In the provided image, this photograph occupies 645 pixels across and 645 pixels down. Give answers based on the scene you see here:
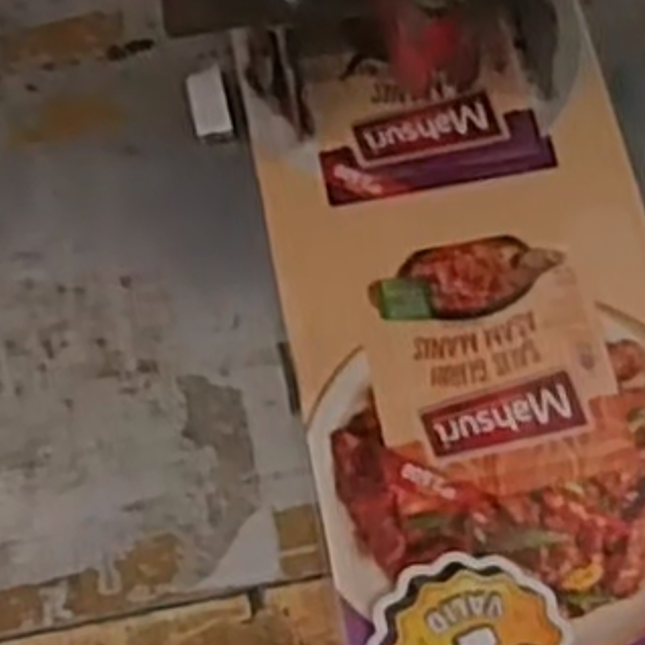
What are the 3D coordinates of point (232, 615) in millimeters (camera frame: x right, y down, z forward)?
(-27, 87, 373)

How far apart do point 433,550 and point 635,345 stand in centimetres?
9.4

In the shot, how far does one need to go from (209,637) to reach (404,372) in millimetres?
101

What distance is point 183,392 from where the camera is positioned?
40.5cm

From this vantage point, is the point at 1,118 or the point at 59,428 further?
the point at 1,118

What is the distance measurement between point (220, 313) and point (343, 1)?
107 millimetres

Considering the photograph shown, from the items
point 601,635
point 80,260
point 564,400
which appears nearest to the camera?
point 601,635

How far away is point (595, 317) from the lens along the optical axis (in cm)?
40.1

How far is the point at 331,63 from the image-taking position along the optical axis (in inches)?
17.92

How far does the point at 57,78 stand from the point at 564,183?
182 millimetres

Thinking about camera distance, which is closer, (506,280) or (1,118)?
(506,280)

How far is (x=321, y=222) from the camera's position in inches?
16.76

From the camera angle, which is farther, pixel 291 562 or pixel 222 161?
pixel 222 161

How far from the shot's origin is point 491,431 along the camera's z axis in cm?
38.7

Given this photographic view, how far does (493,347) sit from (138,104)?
0.504 ft

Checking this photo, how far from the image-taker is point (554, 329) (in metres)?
0.401

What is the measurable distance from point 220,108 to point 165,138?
22mm

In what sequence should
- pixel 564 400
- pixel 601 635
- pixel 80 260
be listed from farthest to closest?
pixel 80 260 → pixel 564 400 → pixel 601 635

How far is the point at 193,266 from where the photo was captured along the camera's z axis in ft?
1.390

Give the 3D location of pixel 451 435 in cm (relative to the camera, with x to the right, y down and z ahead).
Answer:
(4.0, 3.5, 38.7)

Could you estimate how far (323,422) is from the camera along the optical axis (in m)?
0.391

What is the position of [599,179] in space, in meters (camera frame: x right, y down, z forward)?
(0.093, -0.048, 0.426)

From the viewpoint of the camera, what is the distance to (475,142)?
43.6 cm
